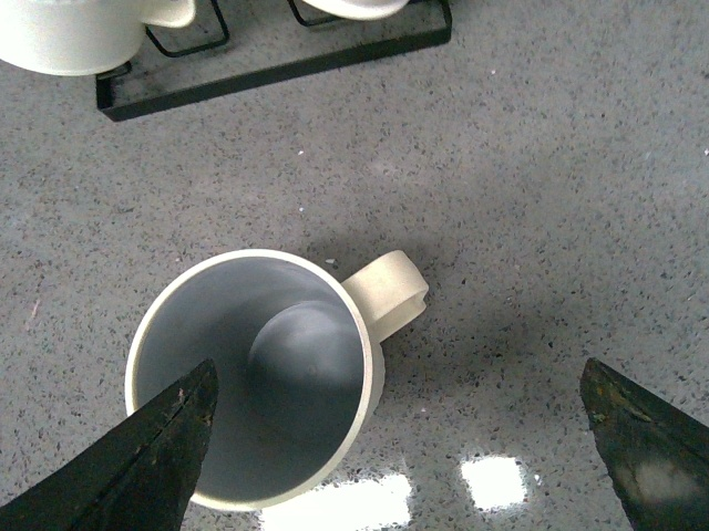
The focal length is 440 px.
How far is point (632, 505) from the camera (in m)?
0.085
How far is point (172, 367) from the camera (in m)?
0.158
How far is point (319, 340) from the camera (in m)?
0.235
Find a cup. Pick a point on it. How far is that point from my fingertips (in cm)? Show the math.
Where the fingertips would meet: at (389, 369), depth ≈ 10.0 cm
Cup: at (291, 336), depth ≈ 23.8 cm
Ahead = object depth - fingertip depth = 23.8 - 10.0 = 13.8 cm
Right of the fingertips ≈ -4.2 cm
Down from the fingertips ≈ 1.3 cm
Total distance = √(ahead² + right² + down²) = √(13.8² + (-4.2)² + 1.3²) = 14.5 cm
